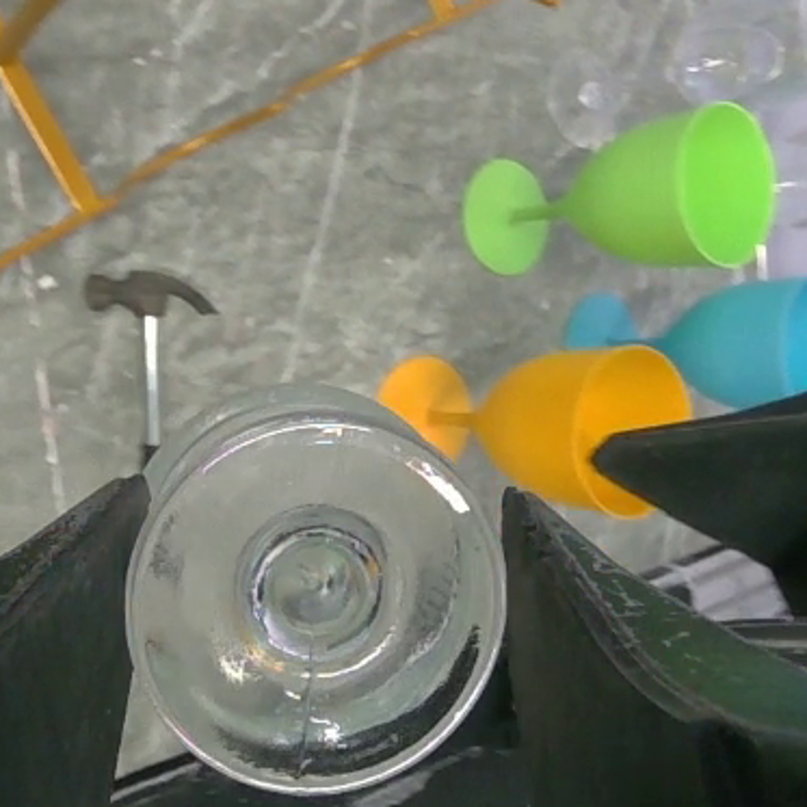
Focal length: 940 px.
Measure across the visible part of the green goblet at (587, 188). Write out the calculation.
Physical span ≈ 18.4 cm
Edges: (465, 192), (774, 183)
Span in pixels = √((774 - 465)² + (192 - 183)²) = 309 px
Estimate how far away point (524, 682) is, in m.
0.12
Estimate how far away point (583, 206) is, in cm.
52.0
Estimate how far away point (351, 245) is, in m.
0.55
